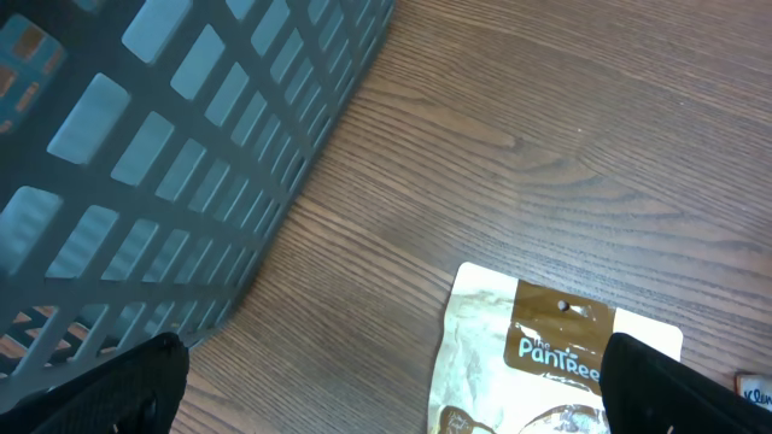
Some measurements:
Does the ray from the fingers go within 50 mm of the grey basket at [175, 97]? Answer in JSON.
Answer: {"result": false}
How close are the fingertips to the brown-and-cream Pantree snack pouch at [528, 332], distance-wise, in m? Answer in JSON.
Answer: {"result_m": 0.200}
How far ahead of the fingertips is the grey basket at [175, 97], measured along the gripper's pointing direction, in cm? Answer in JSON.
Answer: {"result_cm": 7.3}
